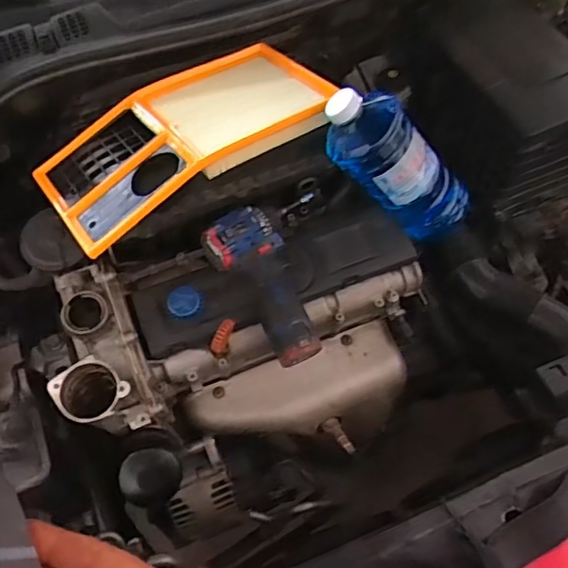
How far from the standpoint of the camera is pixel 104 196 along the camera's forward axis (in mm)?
654

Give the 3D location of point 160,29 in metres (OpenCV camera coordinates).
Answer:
(-0.169, -0.348, 0.756)

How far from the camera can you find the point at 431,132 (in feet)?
3.123

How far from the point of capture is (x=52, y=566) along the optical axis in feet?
0.905

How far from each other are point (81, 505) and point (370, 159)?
0.639 meters

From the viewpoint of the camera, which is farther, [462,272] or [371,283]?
[462,272]

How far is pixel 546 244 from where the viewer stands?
975 millimetres

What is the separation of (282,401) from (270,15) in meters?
0.545

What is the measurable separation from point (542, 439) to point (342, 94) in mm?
499

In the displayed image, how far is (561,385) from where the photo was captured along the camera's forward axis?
66.1cm

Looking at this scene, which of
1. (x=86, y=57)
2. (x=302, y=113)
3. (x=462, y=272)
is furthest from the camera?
(x=462, y=272)

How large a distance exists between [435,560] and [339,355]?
12.81 inches

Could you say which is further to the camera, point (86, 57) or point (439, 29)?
point (439, 29)

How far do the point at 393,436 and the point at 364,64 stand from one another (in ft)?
2.842

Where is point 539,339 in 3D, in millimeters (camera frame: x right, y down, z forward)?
(356, 77, 771)

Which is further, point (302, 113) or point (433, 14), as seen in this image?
point (433, 14)

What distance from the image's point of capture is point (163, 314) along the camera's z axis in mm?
699

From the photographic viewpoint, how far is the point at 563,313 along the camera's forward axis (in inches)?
29.96

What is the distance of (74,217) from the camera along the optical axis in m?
0.645

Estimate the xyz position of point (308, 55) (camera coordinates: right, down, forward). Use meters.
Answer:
(0.042, -0.389, 0.939)

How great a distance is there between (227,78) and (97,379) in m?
0.434

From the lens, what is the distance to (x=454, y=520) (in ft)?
1.854

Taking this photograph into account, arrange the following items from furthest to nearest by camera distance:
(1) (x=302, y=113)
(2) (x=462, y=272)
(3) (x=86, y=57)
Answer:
(2) (x=462, y=272) > (3) (x=86, y=57) > (1) (x=302, y=113)
